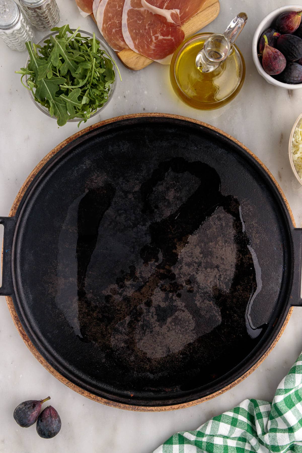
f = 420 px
What's the length of the vector from the small glass bowl located at <111, 90> to the glass bowl of arugula located at <70, 74>?
A. 5.9 cm
B. 3.2 cm

A

Next, the distance between the dark purple fig located at <272, 60> and the glass olive oil cruet located at <209, 68>.
A. 7.2 cm
B. 3.6 cm
C. 1.8 cm

A

Please verify whether the lens is less than 20 cm from the glass bowl of arugula located at <70, 74>.
A. No
B. Yes

A

What's the z-distance of the glass olive oil cruet located at <209, 68> from the camera?
A. 49.6 cm
B. 23.0 cm
C. 107.1 cm

A

Tell me the distance between the spot at pixel <222, 348> and the spot at pixel <104, 14>.
A. 88.4 cm
B. 43.1 cm

B

